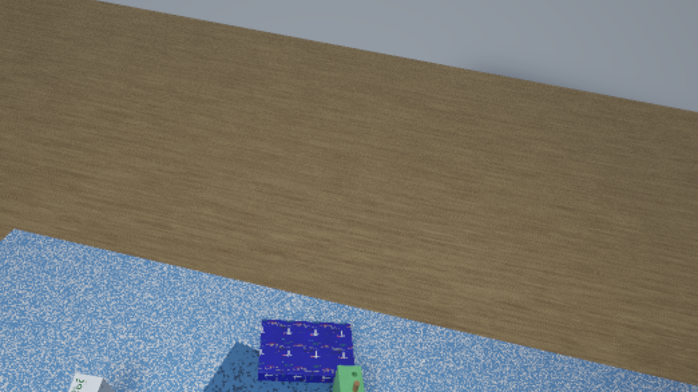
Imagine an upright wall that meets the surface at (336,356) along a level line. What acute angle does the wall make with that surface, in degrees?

90

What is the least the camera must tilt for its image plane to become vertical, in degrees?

34

